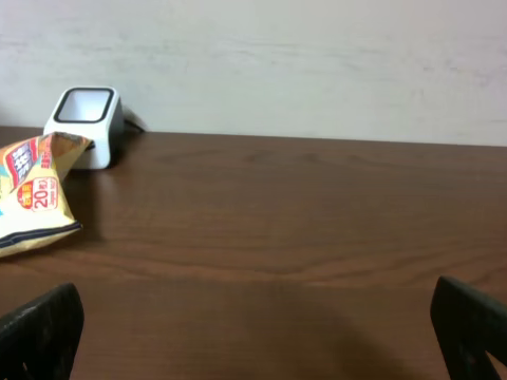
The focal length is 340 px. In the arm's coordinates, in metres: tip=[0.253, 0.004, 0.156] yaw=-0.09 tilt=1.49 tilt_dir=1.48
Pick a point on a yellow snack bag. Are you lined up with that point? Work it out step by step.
Yellow snack bag: pixel (23, 217)
Where the gripper would land if lowered straight down: below the image
Gap right in the image ≈ -0.203 m
Gap up in the image ≈ 0.184 m
Image right, in the arm's axes = (cos(yaw), sin(yaw)) = (cos(-0.09), sin(-0.09)) = (0.996, -0.090)
Image up, in the arm's axes = (-sin(yaw), cos(yaw)) = (0.090, 0.996)
Move = gap right · image right + gap up · image up = -0.203 · (0.996, -0.090) + 0.184 · (0.090, 0.996) = (-0.186, 0.202) m
Target = tip + move = (0.253, 0.004) + (-0.186, 0.202) = (0.067, 0.206) m
Length of the move = √((-0.186)² + 0.202²) = 0.275 m
Lined up (within 0.02 m)? 0.275 ≥ 0.02, so no
